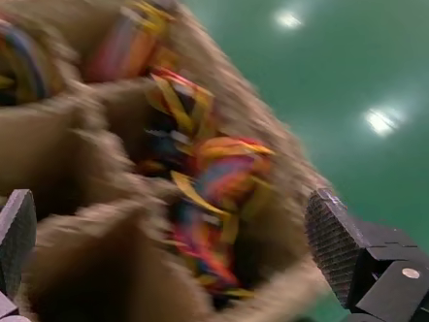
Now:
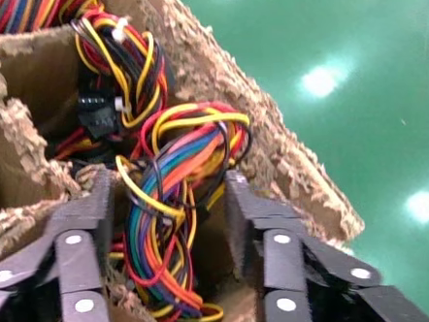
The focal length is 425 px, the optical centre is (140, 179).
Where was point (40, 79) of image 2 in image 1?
[122, 114]
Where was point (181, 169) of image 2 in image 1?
[220, 181]
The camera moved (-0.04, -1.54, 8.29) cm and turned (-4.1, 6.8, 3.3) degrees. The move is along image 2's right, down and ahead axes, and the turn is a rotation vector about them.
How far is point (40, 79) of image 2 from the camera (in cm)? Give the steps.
In image 1: (122, 114)
Lens distortion: small
Without the rotation = (122, 114) rotated by (4.1, -6.8, -3.3) degrees = (66, 84)
Parallax in x = 66 − 40 = 26 px
Pixels from centre = 66 − 140 = -74 px
Depth = (focal length × move right − pixels from centre × move ahead) / parallax = (425 × (-0.04) − (-74) × 8.29) / 26 = (-17 − (-613.46)) / 26 = 596.46 / 26 = 22.9 cm
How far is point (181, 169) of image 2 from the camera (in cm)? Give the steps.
In image 1: (220, 181)
Lens distortion: small
Without the rotation = (220, 181) rotated by (4.1, -6.8, -3.3) degrees = (168, 148)
Parallax in y = 148 − 169 = -21 px
Pixels from centre = 148 − 179 = -31 px
Depth = (focal length × move down − pixels from centre × move ahead) / parallax = (425 × (-1.54) − (-31) × 8.29) / (-21) = (-654.5 − (-256.99)) / (-21) = -397.51 / (-21) = 18.9 cm
